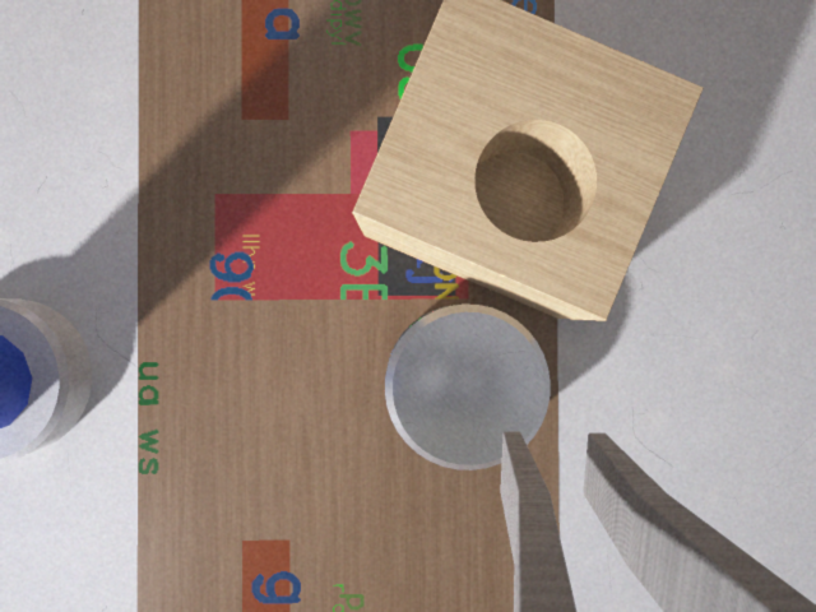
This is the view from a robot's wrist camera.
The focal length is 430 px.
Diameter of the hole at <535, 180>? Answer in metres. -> 0.055 m
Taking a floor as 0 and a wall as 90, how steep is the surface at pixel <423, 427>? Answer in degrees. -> 0 degrees
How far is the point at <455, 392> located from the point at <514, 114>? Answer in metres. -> 0.133 m
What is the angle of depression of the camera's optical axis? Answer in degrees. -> 89 degrees
